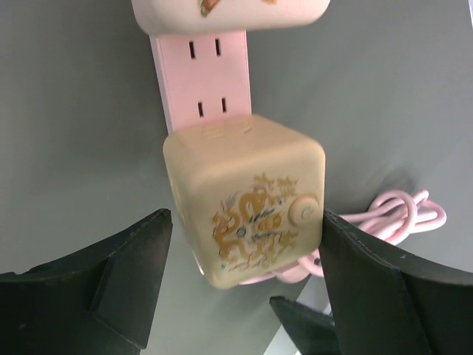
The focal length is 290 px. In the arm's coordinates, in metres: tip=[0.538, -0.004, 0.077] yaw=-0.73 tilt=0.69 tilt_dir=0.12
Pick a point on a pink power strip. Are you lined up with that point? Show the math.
Pink power strip: pixel (199, 74)
Where the gripper would land if it went straight down: (242, 215)
Offset right in the picture ≈ -0.010 m
Offset up in the picture ≈ 0.068 m
Picture right, in the arm's axes = (cos(yaw), sin(yaw)) = (cos(-0.73), sin(-0.73)) = (0.745, -0.667)
Picture up, in the arm's axes = (-sin(yaw), cos(yaw)) = (0.667, 0.745)
Move = offset right · picture right + offset up · picture up = -0.010 · (0.745, -0.667) + 0.068 · (0.667, 0.745) = (0.038, 0.057) m
Goal = tip + move = (0.538, -0.004) + (0.038, 0.057) = (0.576, 0.053) m
Distance to move = √(0.038² + 0.057²) = 0.069 m
Lined up (within 0.02 m)? 0.069 ≥ 0.02, so no
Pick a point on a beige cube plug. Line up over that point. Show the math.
Beige cube plug: pixel (244, 200)
Where the gripper would land if it went straight down: (242, 215)
Offset right in the picture ≈ -0.017 m
Offset up in the picture ≈ 0.026 m
Picture right, in the arm's axes = (cos(yaw), sin(yaw)) = (cos(-0.73), sin(-0.73)) = (0.745, -0.667)
Picture up, in the arm's axes = (-sin(yaw), cos(yaw)) = (0.667, 0.745)
Move = offset right · picture right + offset up · picture up = -0.017 · (0.745, -0.667) + 0.026 · (0.667, 0.745) = (0.005, 0.031) m
Goal = tip + move = (0.538, -0.004) + (0.005, 0.031) = (0.543, 0.027) m
Distance to move = √(0.005² + 0.031²) = 0.031 m
Lined up before moving (within 0.02 m)? 0.031 ≥ 0.02, so no
